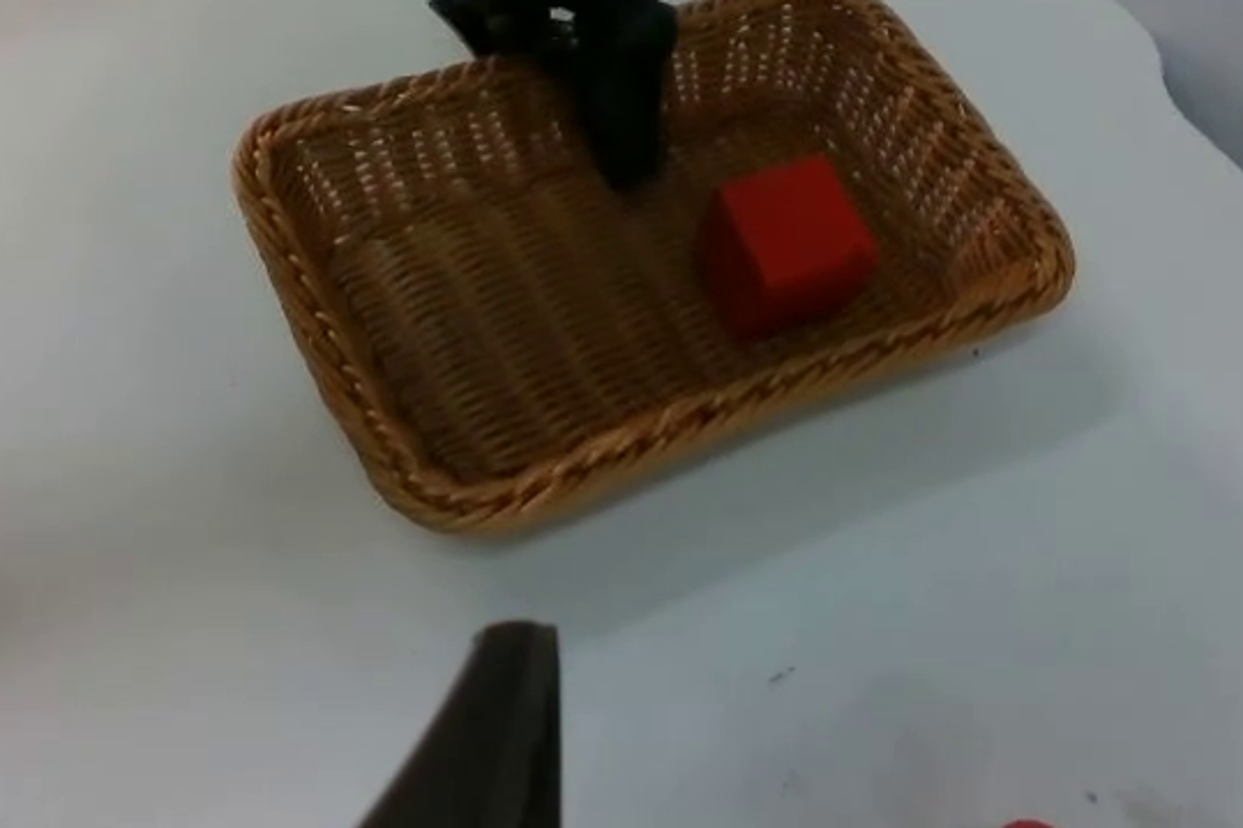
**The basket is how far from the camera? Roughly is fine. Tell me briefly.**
The camera depth at the basket is 47 centimeters.

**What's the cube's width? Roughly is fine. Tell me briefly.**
The cube has a width of 7 centimeters.

